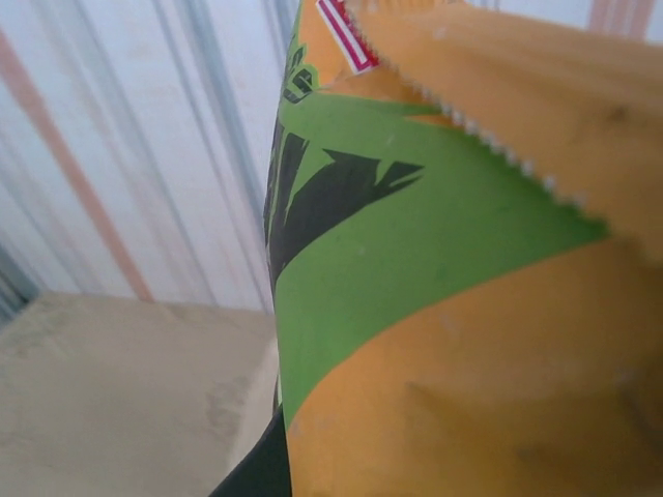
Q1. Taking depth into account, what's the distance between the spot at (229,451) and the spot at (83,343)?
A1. 34.2 cm

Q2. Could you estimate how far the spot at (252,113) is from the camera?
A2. 43.4 cm

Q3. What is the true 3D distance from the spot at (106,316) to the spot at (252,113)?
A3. 47.4 cm

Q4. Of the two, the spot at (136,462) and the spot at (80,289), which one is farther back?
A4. The spot at (80,289)

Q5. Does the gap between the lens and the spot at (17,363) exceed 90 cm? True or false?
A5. False

